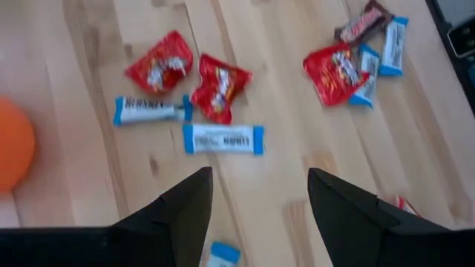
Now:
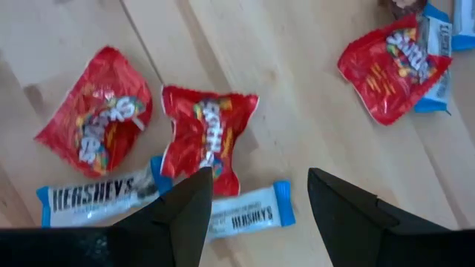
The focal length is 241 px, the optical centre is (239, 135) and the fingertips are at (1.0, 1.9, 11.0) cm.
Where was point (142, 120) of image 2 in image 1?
[185, 71]
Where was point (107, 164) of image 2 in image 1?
[161, 88]
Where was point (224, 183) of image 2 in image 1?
[224, 115]
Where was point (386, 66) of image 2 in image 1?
[332, 70]
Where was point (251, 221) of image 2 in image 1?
[236, 143]
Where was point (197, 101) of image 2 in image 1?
[217, 66]
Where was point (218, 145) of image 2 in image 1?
[224, 91]
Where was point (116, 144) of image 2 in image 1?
[167, 81]
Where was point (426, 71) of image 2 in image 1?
[356, 78]
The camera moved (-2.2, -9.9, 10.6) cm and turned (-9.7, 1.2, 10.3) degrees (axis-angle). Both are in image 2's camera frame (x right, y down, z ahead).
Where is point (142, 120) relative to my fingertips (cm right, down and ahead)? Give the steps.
Match in image 1: (185, 71)
Lens distortion: small
With the camera's turn undone = (185, 71) rotated by (9.7, -1.2, -10.3) degrees = (161, 37)
Shift in y = 37 − 120 = -83 px
Pixels from centre = 37 − 135 = -98 px
Depth = (focal length × move down − pixels from centre × move ahead) / shift = (241 × (-9.9) − (-98) × 10.6) / (-83) = (-2385.9 − (-1038.8)) / (-83) = -1347.1 / (-83) = 16.2 cm
Right of the camera = (x − centre x) × depth / focal length = (142 − 239) × 16.2 / 241 = -6.5 cm
Down from the camera = (y − centre y) × depth / focal length = (120 − 135) × 16.2 / 241 = -1.0 cm
From the fingertips = (right, down, depth) − fingertips = (-6.5, -1.0, 16.2) − (1.0, 1.9, 11.0) = (-7.5, -2.9, 5.2) cm
Would the fingertips close on that exact spot? no
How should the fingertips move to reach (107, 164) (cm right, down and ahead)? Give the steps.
Match in image 1: (161, 88)
Lens distortion: small
With the camera's turn undone = (161, 88) rotated by (9.7, -1.2, -10.3) degrees = (140, 60)
Shift in y = 60 − 164 = -104 px
Pixels from centre = 60 − 135 = -75 px
Depth = (focal length × move down − pixels from centre × move ahead) / shift = (241 × (-9.9) − (-75) × 10.6) / (-104) = (-2385.9 − (-795)) / (-104) = -1590.9 / (-104) = 15.3 cm
Right of the camera = (x − centre x) × depth / focal length = (107 − 239) × 15.3 / 241 = -8.4 cm
Down from the camera = (y − centre y) × depth / focal length = (164 − 135) × 15.3 / 241 = 1.8 cm
From the fingertips = (right, down, depth) − fingertips = (-8.4, 1.8, 15.3) − (1.0, 1.9, 11.0) = (-9.4, -0.1, 4.3) cm
Would the fingertips close on that exact spot? no
